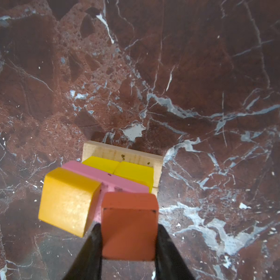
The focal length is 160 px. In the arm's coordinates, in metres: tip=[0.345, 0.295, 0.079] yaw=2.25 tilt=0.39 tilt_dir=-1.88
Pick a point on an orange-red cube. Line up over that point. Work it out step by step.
Orange-red cube: pixel (129, 206)
Where the gripper would land: (125, 231)
Error right in the picture ≈ 0.004 m
Error up in the picture ≈ 0.021 m
Picture right, in the arm's axes = (cos(yaw), sin(yaw)) = (cos(2.25), sin(2.25)) = (-0.628, 0.778)
Picture up, in the arm's axes = (-sin(yaw), cos(yaw)) = (-0.778, -0.628)
Move = error right × picture right + error up × picture up = 0.004 × (-0.628, 0.778) + 0.021 × (-0.778, -0.628) = (-0.019, -0.010) m
Goal = tip + move = (0.345, 0.295) + (-0.019, -0.010) = (0.326, 0.285) m
Distance to move = √((-0.019)² + (-0.010)²) = 0.021 m
Lined up before moving (within 0.02 m)? 0.021 ≥ 0.02, so no
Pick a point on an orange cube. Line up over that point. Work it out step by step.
Orange cube: pixel (68, 203)
Where the gripper would land: (125, 231)
Error right in the picture ≈ -0.032 m
Error up in the picture ≈ 0.018 m
Picture right, in the arm's axes = (cos(yaw), sin(yaw)) = (cos(2.25), sin(2.25)) = (-0.628, 0.778)
Picture up, in the arm's axes = (-sin(yaw), cos(yaw)) = (-0.778, -0.628)
Move = error right × picture right + error up × picture up = -0.032 × (-0.628, 0.778) + 0.018 × (-0.778, -0.628) = (0.006, -0.036) m
Goal = tip + move = (0.345, 0.295) + (0.006, -0.036) = (0.351, 0.259) m
Distance to move = √(0.006² + (-0.036)²) = 0.036 m
Lined up before moving (within 0.02 m)? 0.036 ≥ 0.02, so no
